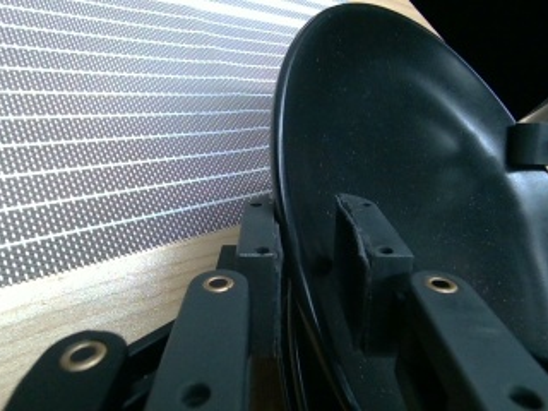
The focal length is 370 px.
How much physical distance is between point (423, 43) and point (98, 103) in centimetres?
16.9

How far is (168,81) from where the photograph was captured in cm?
18.7

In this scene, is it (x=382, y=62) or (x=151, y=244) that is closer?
(x=151, y=244)

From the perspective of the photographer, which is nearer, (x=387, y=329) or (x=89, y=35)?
(x=387, y=329)

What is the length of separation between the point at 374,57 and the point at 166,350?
0.178m

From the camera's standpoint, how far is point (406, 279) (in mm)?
75

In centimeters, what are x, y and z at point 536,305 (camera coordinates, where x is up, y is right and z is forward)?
(-4.9, 13.0, 18.2)

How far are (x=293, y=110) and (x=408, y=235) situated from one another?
8.1 centimetres

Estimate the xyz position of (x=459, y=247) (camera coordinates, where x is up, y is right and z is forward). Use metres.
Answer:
(-0.021, 0.091, 0.183)

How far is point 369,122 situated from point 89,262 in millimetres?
135

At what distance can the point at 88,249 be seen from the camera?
4.86 inches

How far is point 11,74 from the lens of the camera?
0.144 metres

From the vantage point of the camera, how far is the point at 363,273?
0.254ft

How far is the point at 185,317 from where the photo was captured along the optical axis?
0.063m

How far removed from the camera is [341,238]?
97 millimetres

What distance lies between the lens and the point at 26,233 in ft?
0.381

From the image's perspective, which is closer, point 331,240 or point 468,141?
point 331,240

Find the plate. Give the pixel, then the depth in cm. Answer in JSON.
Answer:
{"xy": [396, 129], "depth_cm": 18.9}
